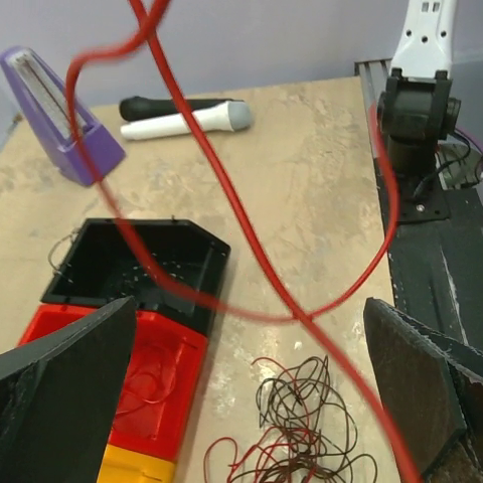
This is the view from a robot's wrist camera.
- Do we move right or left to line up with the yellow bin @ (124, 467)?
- left
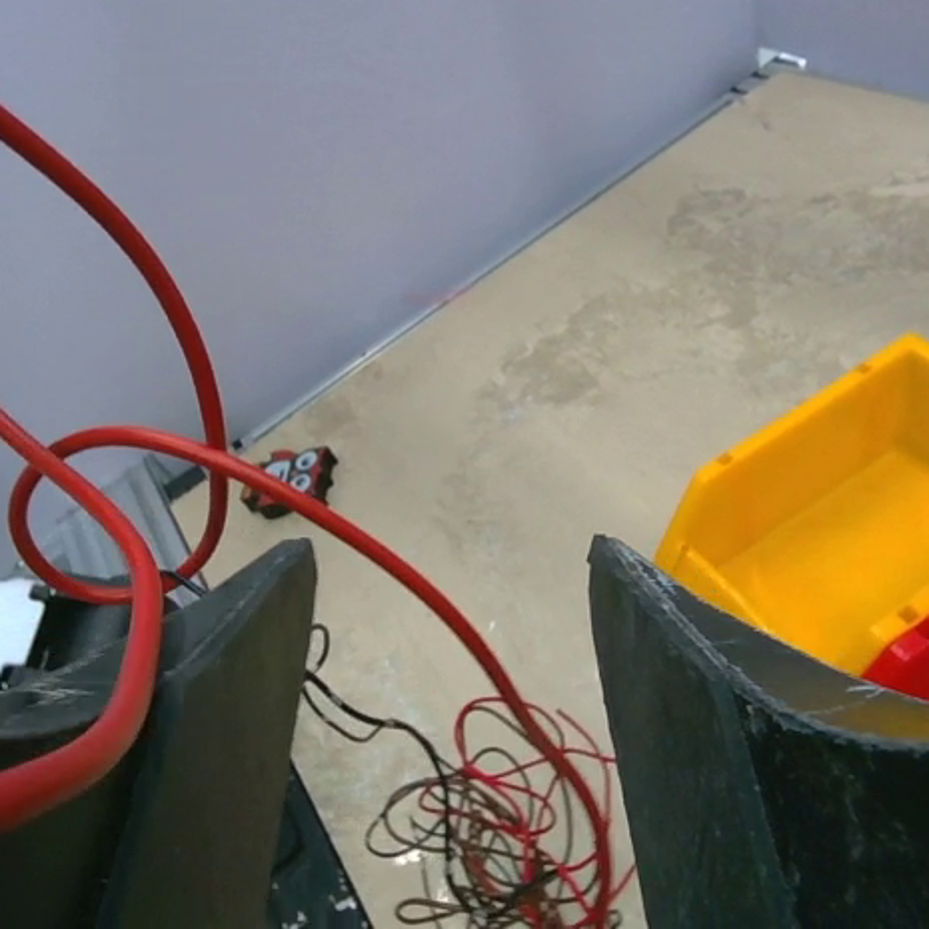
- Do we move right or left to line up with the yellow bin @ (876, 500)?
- right
